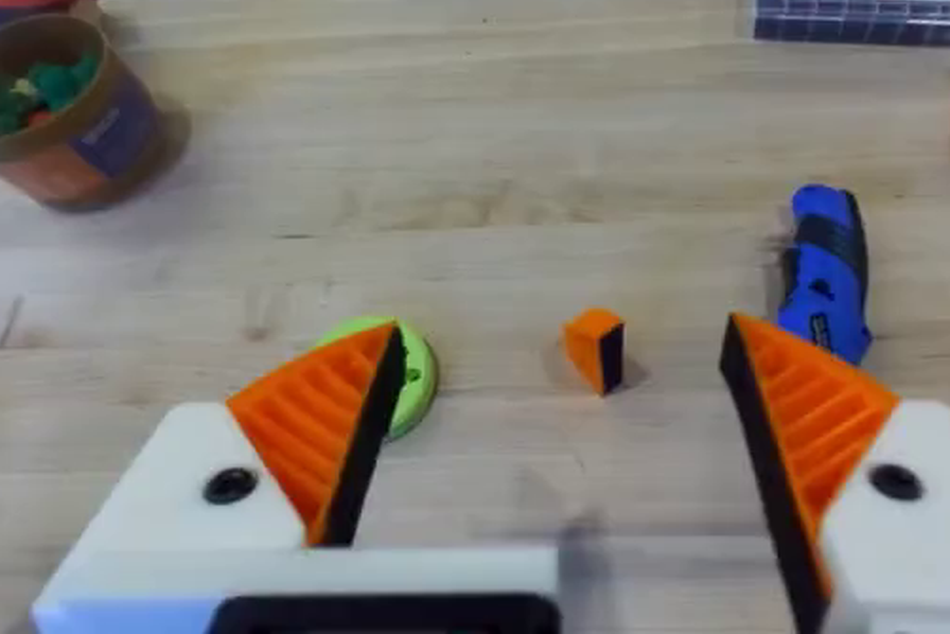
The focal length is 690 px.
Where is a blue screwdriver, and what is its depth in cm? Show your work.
Location: (826, 273)
Endpoints: (781, 269), (867, 276)
Size in pixels = sqrt((867 - 781)^2 + (276 - 269)^2) = 86 px
Real size ≈ 5.3 cm
Depth = focal length * real size / size in pixels = 690 * 5.3 / 86 = 42.5 cm
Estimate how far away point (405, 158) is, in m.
0.57
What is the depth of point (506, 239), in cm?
52.5
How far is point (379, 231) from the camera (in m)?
0.54
